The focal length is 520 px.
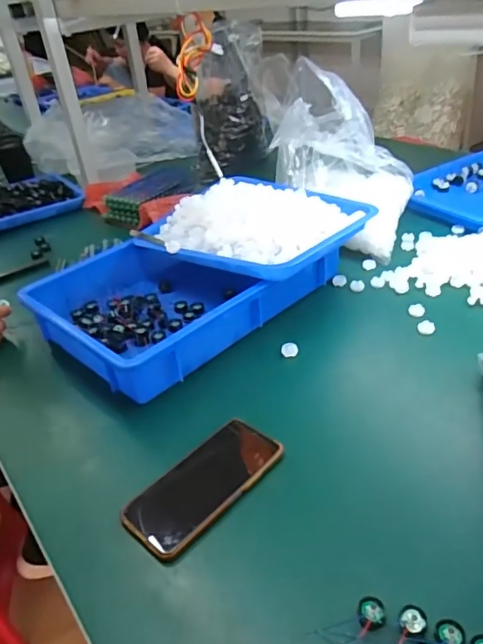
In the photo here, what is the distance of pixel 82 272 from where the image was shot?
79.1cm

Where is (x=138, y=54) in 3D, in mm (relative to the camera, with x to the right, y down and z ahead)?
(-285, -741, 1430)

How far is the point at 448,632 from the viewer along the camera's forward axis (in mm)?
380

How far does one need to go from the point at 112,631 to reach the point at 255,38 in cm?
118.1

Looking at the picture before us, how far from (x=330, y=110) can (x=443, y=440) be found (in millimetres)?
621

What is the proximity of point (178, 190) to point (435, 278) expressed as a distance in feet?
1.88

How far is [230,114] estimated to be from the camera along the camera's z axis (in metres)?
1.21

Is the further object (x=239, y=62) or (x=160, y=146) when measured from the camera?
(x=160, y=146)

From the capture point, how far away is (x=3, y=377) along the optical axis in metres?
0.71

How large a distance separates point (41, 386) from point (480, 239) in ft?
2.32

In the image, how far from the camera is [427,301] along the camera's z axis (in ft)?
2.46

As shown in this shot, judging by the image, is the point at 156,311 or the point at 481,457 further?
the point at 156,311

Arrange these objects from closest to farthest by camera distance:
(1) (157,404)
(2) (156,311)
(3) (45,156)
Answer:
(1) (157,404) → (2) (156,311) → (3) (45,156)

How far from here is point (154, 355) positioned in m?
0.60

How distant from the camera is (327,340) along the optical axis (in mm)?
704

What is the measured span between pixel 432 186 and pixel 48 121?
0.92 m

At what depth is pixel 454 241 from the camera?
2.825 ft

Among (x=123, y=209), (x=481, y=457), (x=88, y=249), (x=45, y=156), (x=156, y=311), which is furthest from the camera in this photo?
(x=45, y=156)

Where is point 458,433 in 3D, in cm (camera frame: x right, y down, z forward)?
(23.9, 12.3, 56.8)

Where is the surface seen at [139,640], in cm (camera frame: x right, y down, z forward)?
(-8.3, 25.8, 41.8)

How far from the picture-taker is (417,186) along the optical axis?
3.461 ft

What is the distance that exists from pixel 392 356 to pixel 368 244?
0.26m

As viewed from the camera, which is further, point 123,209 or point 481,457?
point 123,209
